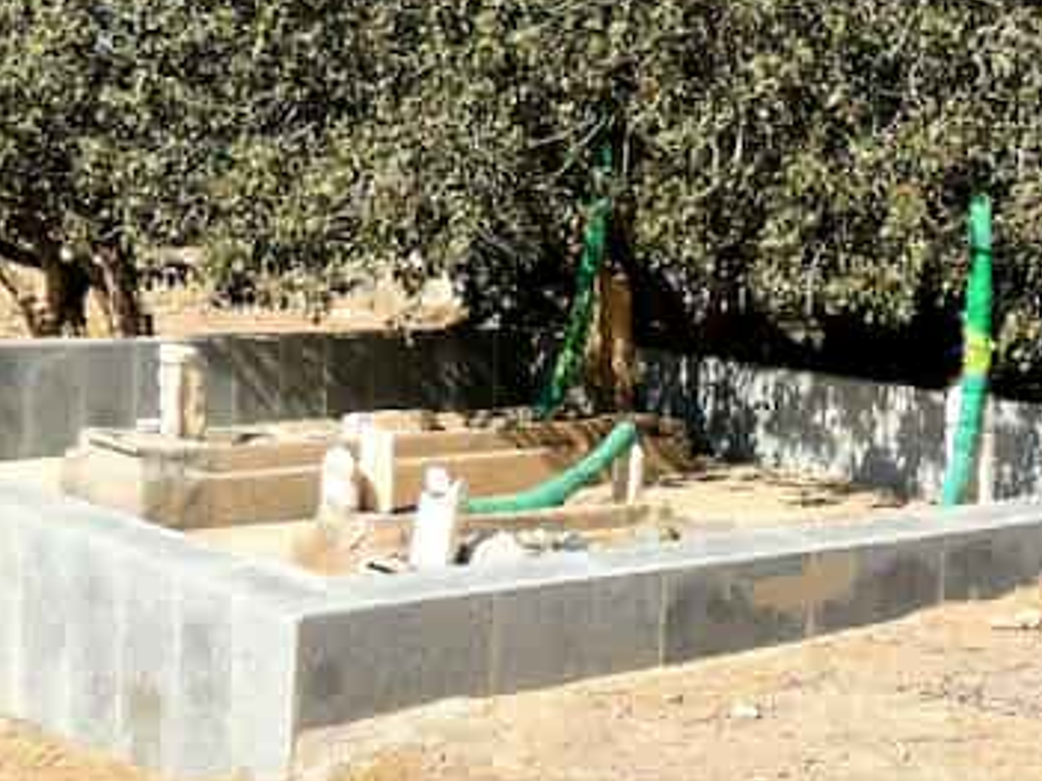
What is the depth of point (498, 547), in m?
10.83
